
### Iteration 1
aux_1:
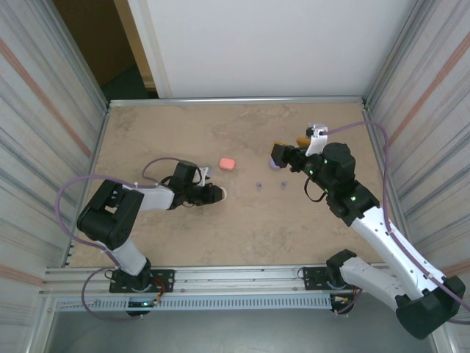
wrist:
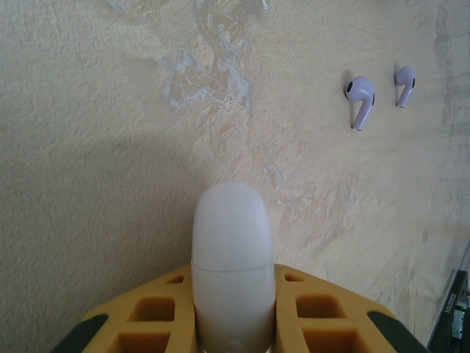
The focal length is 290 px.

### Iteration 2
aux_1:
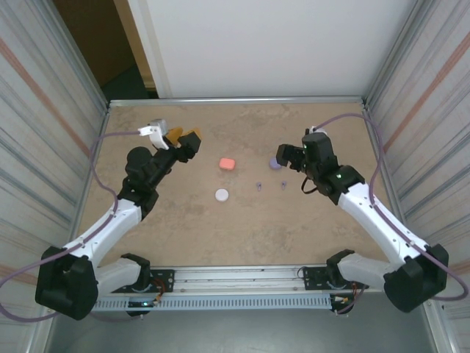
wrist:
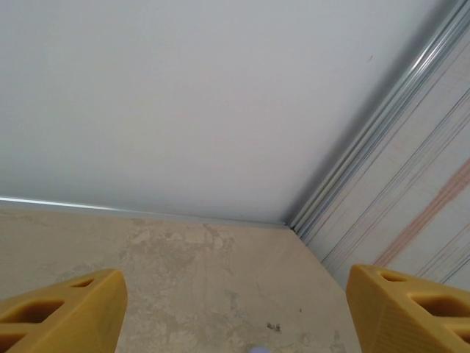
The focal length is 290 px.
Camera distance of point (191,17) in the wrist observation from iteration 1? The camera is 10.2 cm from point (191,17) in the wrist observation from iteration 1.
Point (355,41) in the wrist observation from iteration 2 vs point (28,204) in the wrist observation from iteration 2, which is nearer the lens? Point (28,204) in the wrist observation from iteration 2, by the look of it.
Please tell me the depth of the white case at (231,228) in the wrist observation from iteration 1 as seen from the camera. Somewhere near 6.7 cm.
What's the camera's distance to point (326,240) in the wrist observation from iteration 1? Depth: 16.9 cm.
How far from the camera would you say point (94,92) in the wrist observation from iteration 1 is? Depth: 8.0 cm.
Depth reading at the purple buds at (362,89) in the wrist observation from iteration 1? Somewhere near 17.5 cm.
